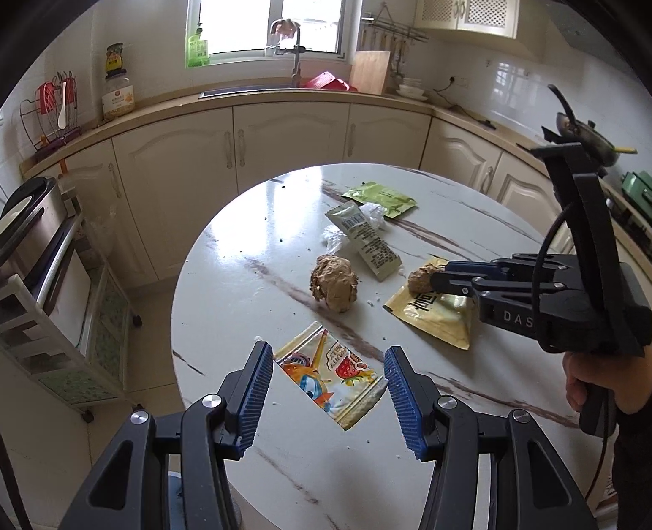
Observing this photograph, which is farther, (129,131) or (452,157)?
(452,157)

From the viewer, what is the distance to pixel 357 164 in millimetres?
460

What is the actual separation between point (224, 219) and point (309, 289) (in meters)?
0.148

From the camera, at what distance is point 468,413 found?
0.061 meters

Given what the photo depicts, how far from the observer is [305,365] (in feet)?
0.579

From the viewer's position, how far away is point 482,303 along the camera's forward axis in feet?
0.470

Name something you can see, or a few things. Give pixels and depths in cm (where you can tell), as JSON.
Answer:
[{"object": "round marble-look table", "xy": [226, 293], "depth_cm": 21.9}, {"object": "glossy cartoon-printed foil wrapper", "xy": [328, 376]}]

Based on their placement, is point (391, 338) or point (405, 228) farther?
point (405, 228)

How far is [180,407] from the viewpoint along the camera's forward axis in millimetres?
728

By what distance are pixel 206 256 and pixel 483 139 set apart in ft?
3.324

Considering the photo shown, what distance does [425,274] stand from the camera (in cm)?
21.7

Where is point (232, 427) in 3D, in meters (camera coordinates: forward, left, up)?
(0.062, 0.027, -0.046)

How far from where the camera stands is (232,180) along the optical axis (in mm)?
886

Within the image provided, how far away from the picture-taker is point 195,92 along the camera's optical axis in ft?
3.254

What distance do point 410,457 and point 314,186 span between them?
1.158 feet

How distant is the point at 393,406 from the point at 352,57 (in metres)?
1.588

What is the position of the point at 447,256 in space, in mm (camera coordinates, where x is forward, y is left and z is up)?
(288, -143, 11)

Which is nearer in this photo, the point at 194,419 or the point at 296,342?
the point at 194,419
